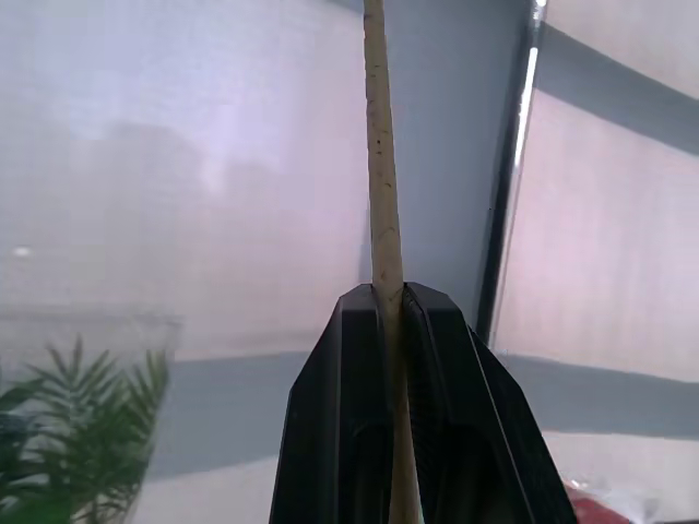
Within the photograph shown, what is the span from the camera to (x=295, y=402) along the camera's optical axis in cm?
6.5

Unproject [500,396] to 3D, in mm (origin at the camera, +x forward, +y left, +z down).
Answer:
(64, -22, 20)

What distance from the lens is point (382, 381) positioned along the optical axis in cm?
6.2

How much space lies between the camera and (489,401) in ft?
0.205

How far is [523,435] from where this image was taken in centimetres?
6.1

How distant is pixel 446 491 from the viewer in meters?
0.063

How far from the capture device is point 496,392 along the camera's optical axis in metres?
0.064

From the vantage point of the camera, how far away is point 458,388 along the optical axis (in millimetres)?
63

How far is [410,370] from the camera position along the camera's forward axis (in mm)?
79

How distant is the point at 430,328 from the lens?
0.071 m

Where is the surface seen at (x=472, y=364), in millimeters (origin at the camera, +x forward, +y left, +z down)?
(67, -19, 15)

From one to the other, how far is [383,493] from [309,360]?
0.023 meters

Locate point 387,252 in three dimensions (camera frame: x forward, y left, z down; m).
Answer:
(0.094, -0.008, -0.003)

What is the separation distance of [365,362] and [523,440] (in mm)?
25
